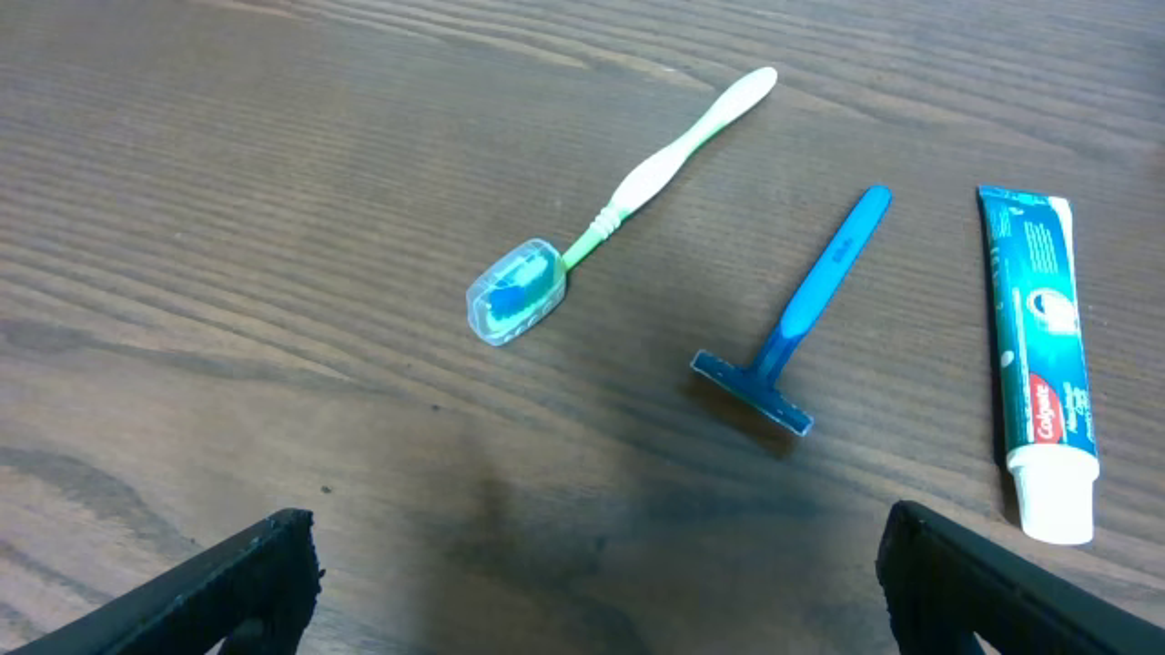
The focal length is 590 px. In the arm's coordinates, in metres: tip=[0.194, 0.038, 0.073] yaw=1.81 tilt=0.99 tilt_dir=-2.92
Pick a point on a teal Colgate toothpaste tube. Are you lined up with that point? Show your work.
Teal Colgate toothpaste tube: pixel (1053, 464)
Where the gripper would land, going straight down: (576, 599)
Offset right in the image ≈ 0.138 m
Offset up in the image ≈ 0.034 m
Image right, in the arm's axes = (cos(yaw), sin(yaw)) = (cos(1.81), sin(1.81)) = (-0.237, 0.972)
Image up, in the arm's axes = (-sin(yaw), cos(yaw)) = (-0.972, -0.237)
Move = offset right × image right + offset up × image up = 0.138 × (-0.237, 0.972) + 0.034 × (-0.972, -0.237) = (-0.066, 0.126) m
Target = tip + move = (0.194, 0.038) + (-0.066, 0.126) = (0.128, 0.164) m
Distance to move = √((-0.066)² + 0.126²) = 0.142 m
Lined up (within 0.02 m)? 0.142 ≥ 0.02, so no
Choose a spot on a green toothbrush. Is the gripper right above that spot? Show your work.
Green toothbrush: pixel (516, 292)
Where the gripper would land, going straight down: (576, 599)
Offset right in the image ≈ -0.021 m
Offset up in the image ≈ 0.091 m
Image right, in the arm's axes = (cos(yaw), sin(yaw)) = (cos(1.81), sin(1.81)) = (-0.237, 0.972)
Image up, in the arm's axes = (-sin(yaw), cos(yaw)) = (-0.972, -0.237)
Move = offset right × image right + offset up × image up = -0.021 × (-0.237, 0.972) + 0.091 × (-0.972, -0.237) = (-0.083, -0.042) m
Target = tip + move = (0.194, 0.038) + (-0.083, -0.042) = (0.111, -0.004) m
Distance to move = √((-0.083)² + (-0.042)²) = 0.093 m
Lined up (within 0.02 m)? 0.093 ≥ 0.02, so no
